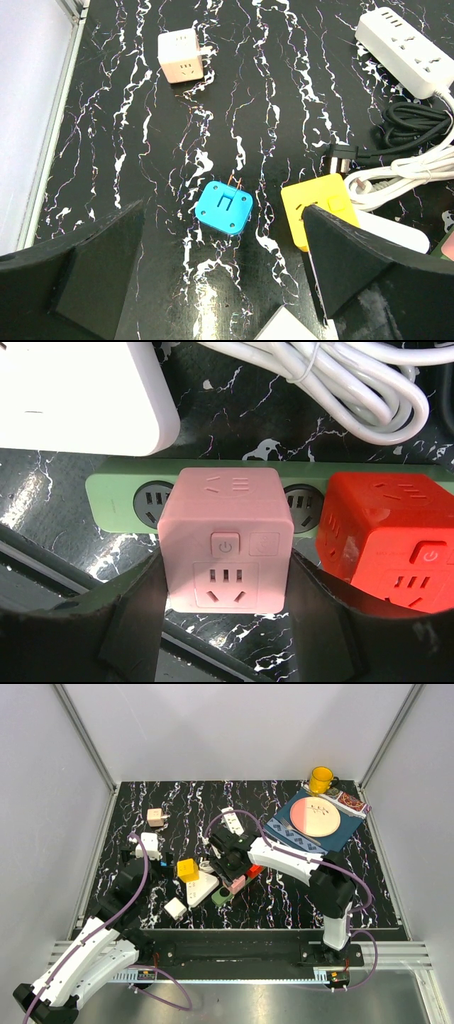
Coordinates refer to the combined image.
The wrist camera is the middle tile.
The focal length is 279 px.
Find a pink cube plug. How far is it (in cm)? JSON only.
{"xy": [225, 540], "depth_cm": 11.9}
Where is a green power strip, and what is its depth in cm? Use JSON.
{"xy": [113, 494], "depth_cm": 17.9}
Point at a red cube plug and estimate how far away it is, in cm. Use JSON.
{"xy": [386, 534], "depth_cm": 11.8}
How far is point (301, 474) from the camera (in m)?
0.17
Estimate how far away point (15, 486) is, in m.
0.21
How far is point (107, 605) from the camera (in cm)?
7.1
